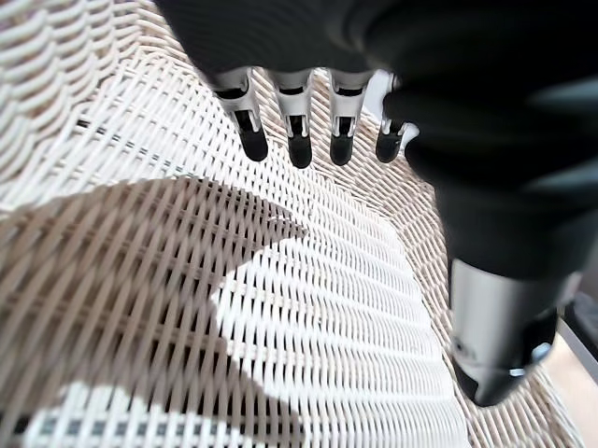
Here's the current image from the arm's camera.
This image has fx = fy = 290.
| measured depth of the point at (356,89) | 108 millimeters. |
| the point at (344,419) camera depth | 147 millimeters. |
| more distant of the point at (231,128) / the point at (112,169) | The point at (231,128). |
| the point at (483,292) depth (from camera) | 63 millimeters. |
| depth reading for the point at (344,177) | 286 millimeters. |
